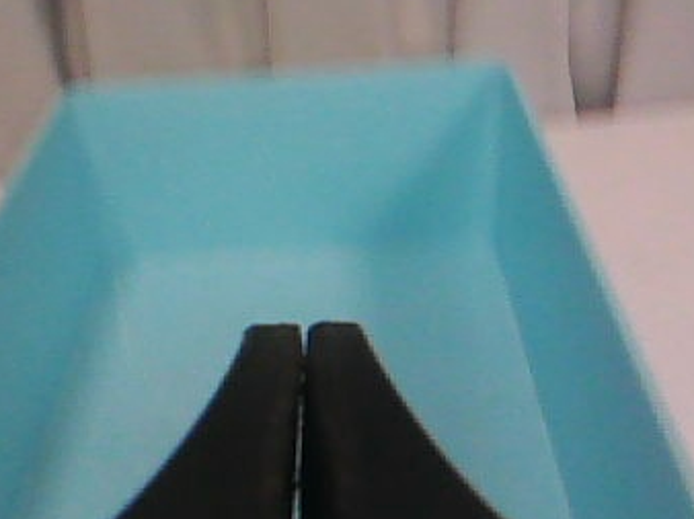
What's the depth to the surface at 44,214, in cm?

Approx. 47.1 centimeters.

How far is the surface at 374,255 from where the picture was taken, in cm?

Approx. 56.3 centimeters.

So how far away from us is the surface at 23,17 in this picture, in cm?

Approx. 60.0 centimeters.

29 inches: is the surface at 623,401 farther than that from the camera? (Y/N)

N.

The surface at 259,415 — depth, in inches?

Approx. 3.6 inches.

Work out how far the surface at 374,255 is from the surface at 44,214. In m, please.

Approx. 0.184 meters.

